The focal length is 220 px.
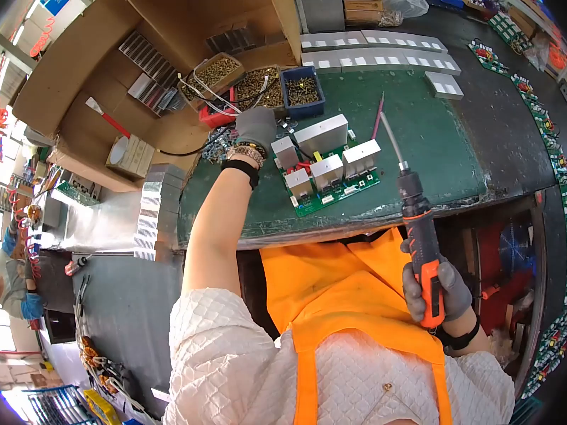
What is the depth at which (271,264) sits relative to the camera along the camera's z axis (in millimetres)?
567

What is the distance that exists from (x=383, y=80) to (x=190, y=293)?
65.2 cm

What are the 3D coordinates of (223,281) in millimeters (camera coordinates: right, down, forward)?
(-86, 100, 293)

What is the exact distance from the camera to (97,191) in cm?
61.9

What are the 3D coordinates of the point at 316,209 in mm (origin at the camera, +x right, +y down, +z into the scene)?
(67, -7, 448)

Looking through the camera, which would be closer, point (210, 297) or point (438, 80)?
point (210, 297)

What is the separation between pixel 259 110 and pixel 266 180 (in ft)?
0.514

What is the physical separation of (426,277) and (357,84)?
50.2 centimetres

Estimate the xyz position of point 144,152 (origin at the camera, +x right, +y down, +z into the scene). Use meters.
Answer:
(-0.429, -0.183, 0.557)

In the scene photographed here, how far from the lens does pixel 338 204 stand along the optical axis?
0.444 meters

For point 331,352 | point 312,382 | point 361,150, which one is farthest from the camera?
point 361,150

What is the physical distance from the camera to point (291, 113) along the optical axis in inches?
19.71

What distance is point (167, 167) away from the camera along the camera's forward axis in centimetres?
47.4

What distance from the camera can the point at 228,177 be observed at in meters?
0.358

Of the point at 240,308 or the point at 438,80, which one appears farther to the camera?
the point at 438,80

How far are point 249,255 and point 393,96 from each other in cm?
74.8

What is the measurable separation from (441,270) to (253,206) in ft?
1.272

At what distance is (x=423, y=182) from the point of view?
1.340 feet

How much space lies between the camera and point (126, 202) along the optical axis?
0.620 m

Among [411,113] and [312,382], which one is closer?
[312,382]

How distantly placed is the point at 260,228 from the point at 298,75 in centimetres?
41.8

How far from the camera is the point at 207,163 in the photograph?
0.532 m

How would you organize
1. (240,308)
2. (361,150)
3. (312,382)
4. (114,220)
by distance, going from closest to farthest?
(312,382) < (240,308) < (361,150) < (114,220)
